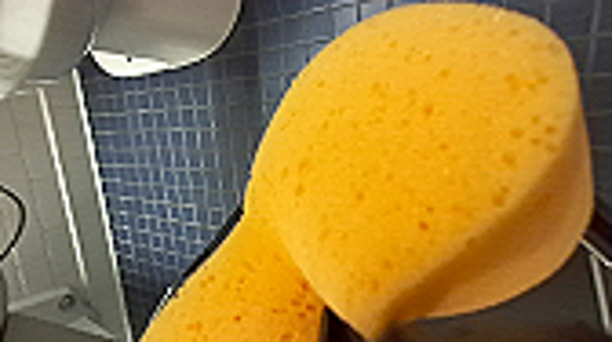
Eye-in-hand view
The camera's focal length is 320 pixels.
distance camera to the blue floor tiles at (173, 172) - 87.6 centimetres.
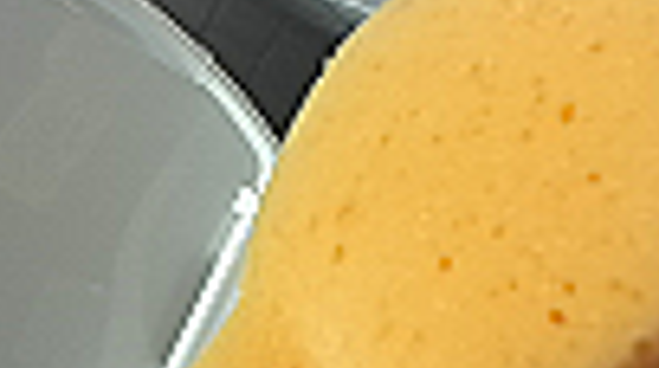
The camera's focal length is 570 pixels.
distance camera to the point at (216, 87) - 36.8 centimetres.
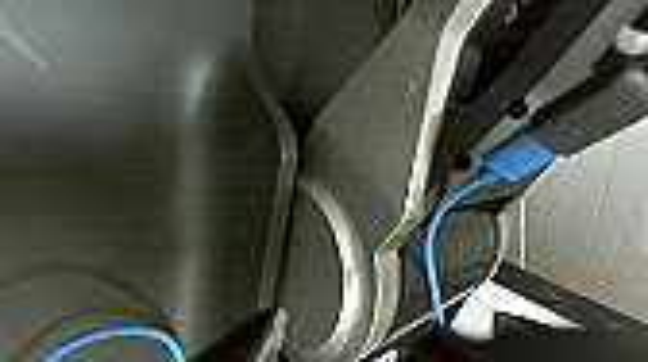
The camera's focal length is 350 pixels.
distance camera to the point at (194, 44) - 17.6 centimetres.
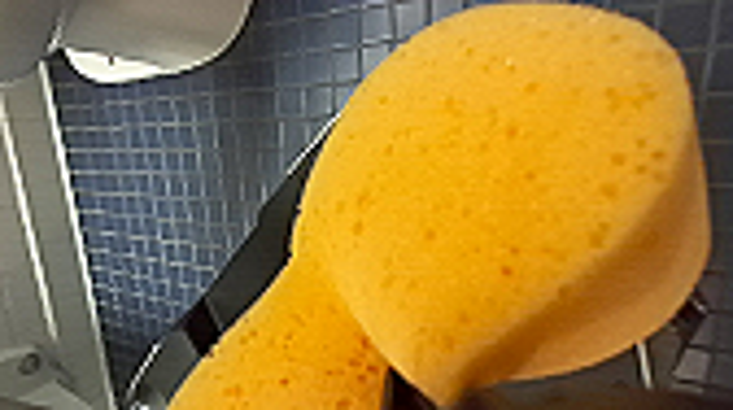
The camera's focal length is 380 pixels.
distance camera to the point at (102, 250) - 100.5 centimetres.
